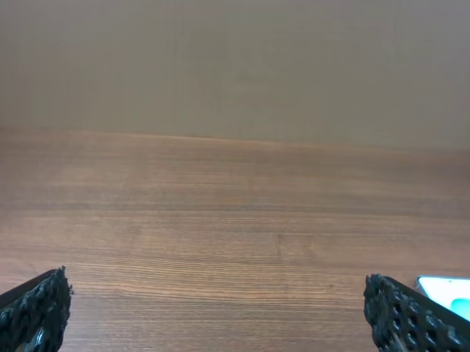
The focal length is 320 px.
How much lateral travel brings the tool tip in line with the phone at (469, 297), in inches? right 9.4 in
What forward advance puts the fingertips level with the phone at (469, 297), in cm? 15.4 cm
